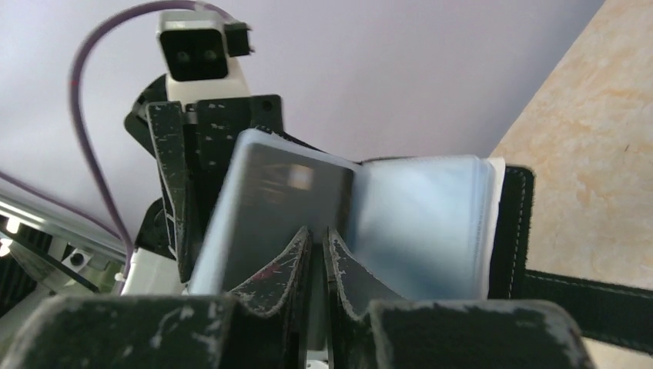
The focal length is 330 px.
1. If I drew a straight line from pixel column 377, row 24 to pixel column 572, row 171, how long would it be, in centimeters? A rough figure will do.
Around 37cm, point to point.
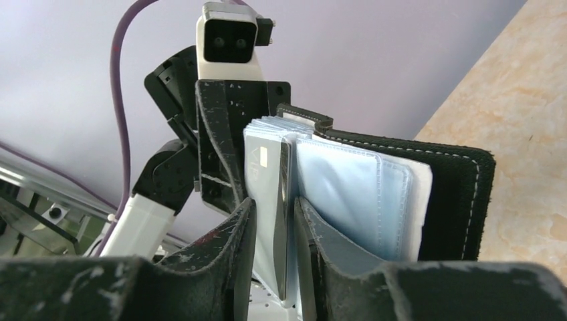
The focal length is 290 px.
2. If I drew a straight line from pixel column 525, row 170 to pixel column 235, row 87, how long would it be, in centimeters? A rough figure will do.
Around 39cm, point to point.
